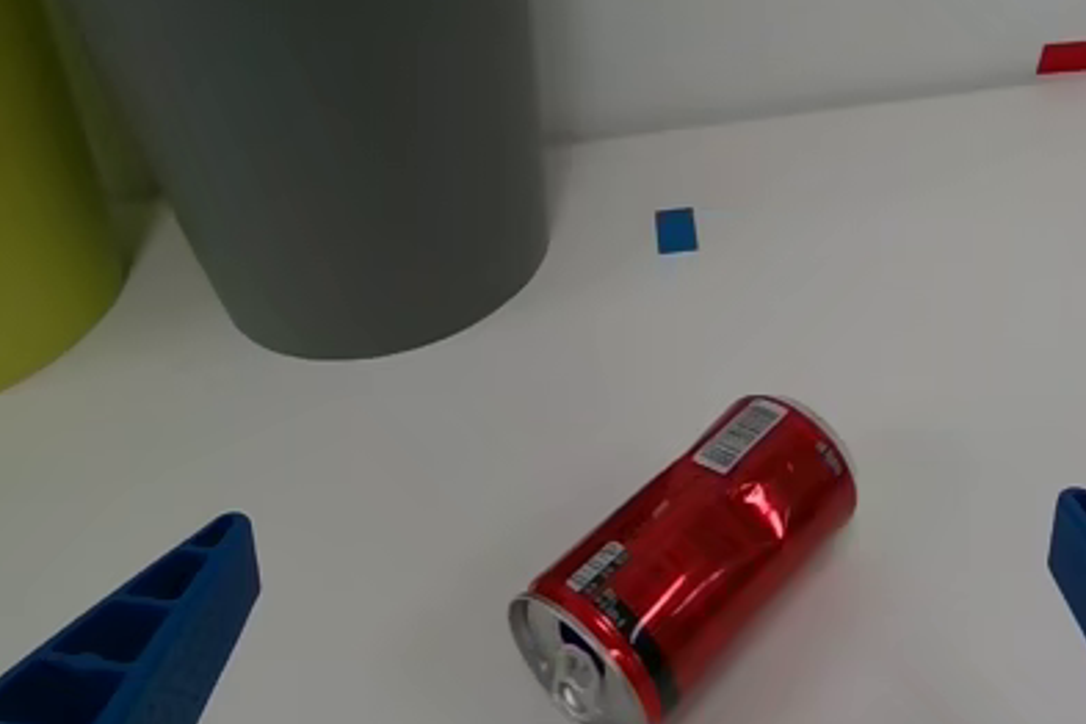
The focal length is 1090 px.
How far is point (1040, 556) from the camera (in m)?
0.34
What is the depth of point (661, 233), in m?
0.52
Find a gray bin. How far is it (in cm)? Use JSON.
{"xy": [316, 1], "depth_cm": 36.7}
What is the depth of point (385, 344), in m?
0.46
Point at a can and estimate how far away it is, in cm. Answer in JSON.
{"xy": [625, 625], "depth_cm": 28.1}
